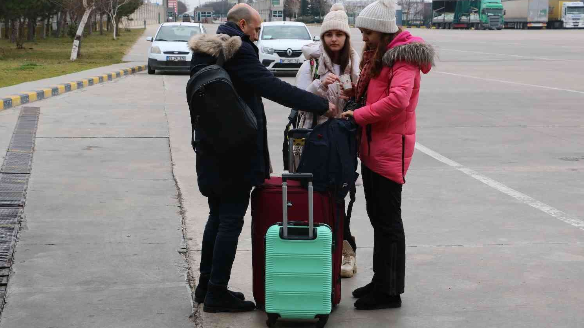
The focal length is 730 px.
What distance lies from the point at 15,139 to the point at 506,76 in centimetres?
1413

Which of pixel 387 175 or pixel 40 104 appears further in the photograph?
pixel 40 104

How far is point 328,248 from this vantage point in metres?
3.67

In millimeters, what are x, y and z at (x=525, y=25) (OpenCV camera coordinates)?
(23566, -13982, 74106)

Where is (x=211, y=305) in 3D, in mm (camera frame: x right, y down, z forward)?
(-439, 766, 3990)

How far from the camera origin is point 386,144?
3.99 metres

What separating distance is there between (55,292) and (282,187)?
1.61 m

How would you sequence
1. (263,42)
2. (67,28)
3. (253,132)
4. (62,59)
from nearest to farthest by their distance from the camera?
(253,132)
(263,42)
(62,59)
(67,28)

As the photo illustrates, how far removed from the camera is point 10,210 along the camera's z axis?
616cm

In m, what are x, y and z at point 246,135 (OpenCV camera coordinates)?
(-0.23, -0.14, 3.69)

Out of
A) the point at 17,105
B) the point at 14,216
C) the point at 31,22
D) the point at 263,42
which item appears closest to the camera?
the point at 14,216

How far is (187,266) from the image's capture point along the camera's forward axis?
480cm

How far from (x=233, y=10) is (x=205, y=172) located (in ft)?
2.87

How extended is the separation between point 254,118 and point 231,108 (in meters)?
0.15

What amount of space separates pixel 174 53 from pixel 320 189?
1837cm

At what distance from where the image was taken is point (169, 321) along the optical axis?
3892 millimetres

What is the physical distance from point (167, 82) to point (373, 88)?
623 inches

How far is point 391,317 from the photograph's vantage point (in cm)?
400

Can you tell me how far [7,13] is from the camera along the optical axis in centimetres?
2699

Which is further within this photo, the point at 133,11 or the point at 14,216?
the point at 133,11

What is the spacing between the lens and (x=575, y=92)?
15.8 meters

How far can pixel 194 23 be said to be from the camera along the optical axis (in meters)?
25.3

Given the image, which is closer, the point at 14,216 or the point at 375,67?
the point at 375,67
